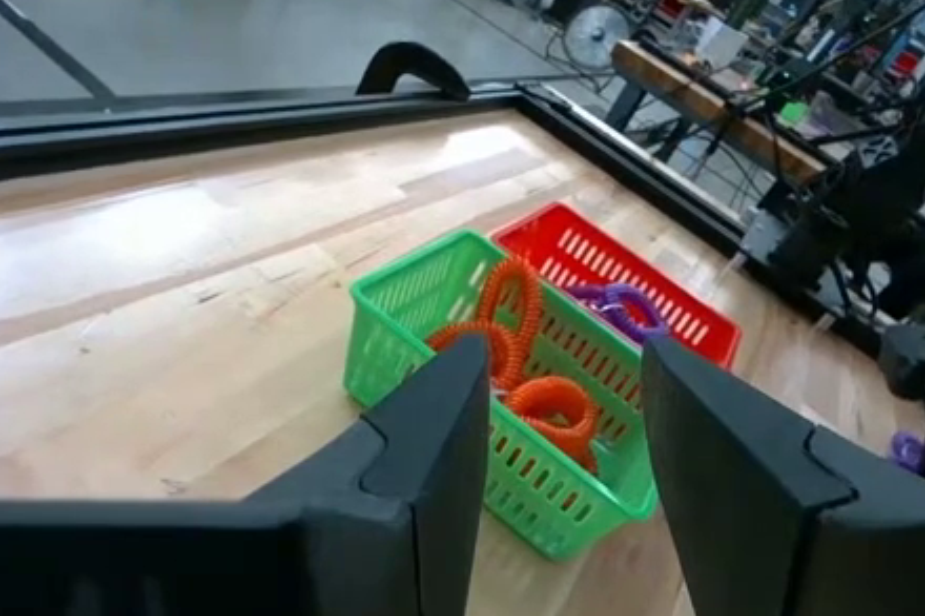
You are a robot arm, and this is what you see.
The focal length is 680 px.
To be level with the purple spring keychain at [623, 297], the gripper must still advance 28.6 centimetres.
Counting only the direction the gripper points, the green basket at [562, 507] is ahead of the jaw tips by 12.3 centimetres.
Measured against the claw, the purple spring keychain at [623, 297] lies right.
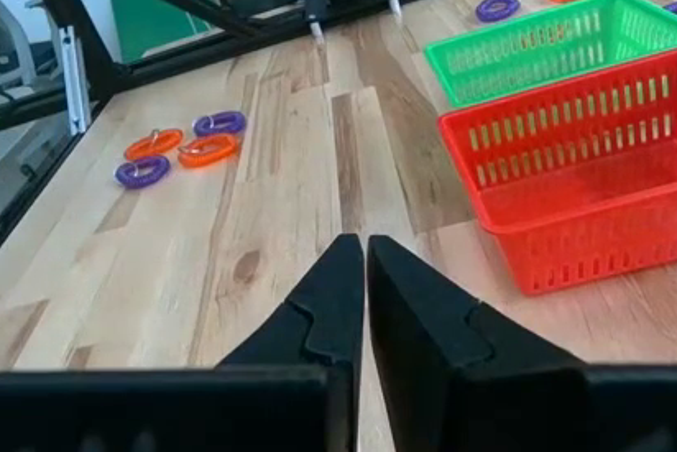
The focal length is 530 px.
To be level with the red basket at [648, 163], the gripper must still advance 20.3 centimetres.
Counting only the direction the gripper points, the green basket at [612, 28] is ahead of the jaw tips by 31.0 centimetres.
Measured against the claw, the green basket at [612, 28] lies right.
